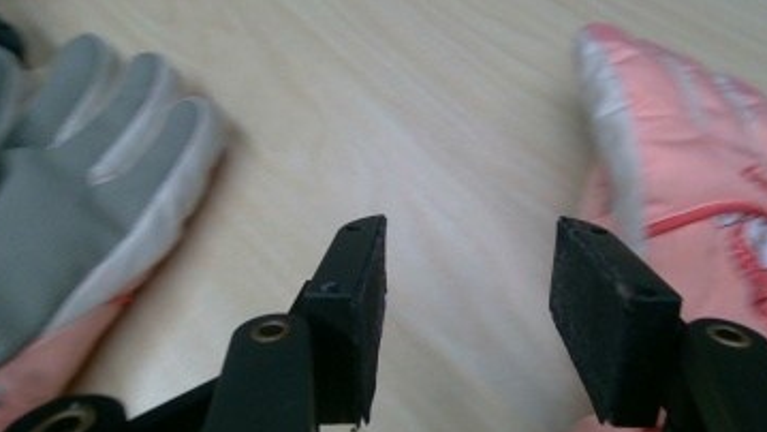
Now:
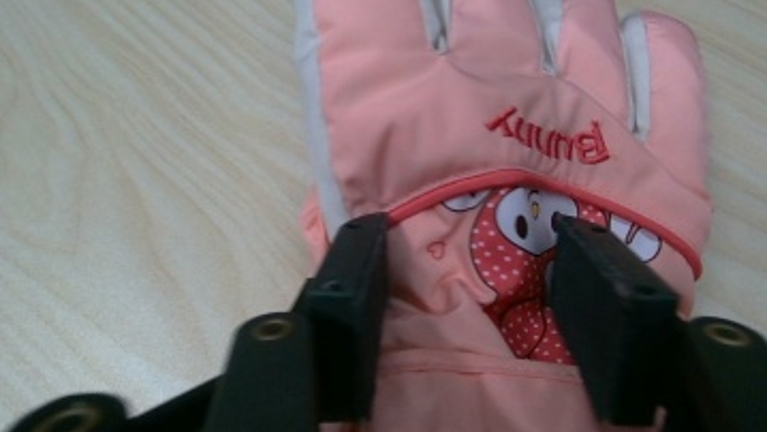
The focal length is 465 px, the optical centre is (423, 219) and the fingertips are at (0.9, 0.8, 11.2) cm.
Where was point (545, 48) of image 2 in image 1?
[747, 136]
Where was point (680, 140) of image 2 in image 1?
out of view
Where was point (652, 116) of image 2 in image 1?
out of view
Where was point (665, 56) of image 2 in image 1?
out of view
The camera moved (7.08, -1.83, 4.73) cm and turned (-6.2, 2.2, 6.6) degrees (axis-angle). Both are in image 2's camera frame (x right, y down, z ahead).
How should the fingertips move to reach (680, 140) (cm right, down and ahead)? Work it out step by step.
In image 1: out of view, so can't triangulate
Estimated depth ~ 11.6 cm
Right of the camera = (x - centre x) * depth / focal length = (680 - 423) * 11.6 / 465 = 6.4 cm
Down from the camera = (y - centre y) * depth / focal length = (140 - 219) * 11.6 / 465 = -2.0 cm
From the fingertips = (right, down, depth) - fingertips = (6.4, -2.0, 11.6) - (0.9, 0.8, 11.2) = (5.5, -2.8, 0.4) cm
Between the fingers? no
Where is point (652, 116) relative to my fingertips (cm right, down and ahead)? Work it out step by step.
In image 1: out of view, so can't triangulate
Estimated depth ~ 12.0 cm
Right of the camera = (x - centre x) * depth / focal length = (652 - 423) * 12.0 / 465 = 5.9 cm
Down from the camera = (y - centre y) * depth / focal length = (116 - 219) * 12.0 / 465 = -2.7 cm
From the fingertips = (right, down, depth) - fingertips = (5.9, -2.7, 12.0) - (0.9, 0.8, 11.2) = (5.0, -3.5, 0.8) cm
Between the fingers? no
